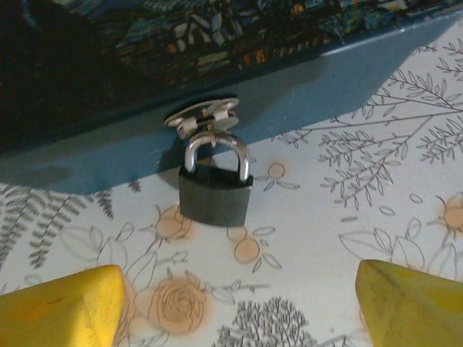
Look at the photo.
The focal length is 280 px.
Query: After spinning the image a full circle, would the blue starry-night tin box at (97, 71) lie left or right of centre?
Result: Left.
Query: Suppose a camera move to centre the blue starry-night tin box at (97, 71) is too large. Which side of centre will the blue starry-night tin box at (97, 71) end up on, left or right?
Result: Right.
